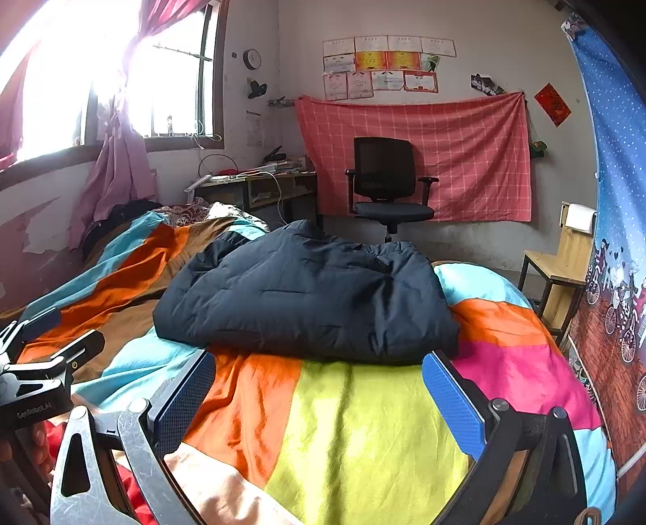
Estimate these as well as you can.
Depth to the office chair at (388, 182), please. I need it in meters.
It's 1.65 metres away.
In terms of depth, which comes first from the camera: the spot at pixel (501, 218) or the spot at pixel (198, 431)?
The nearer one is the spot at pixel (198, 431).
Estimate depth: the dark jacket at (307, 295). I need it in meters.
I'd say 0.33 metres.
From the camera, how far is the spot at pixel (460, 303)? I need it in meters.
The camera is 0.48 metres from the spot at pixel (460, 303).
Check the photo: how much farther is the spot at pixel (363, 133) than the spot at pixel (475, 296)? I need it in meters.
Looks like 1.18 metres.
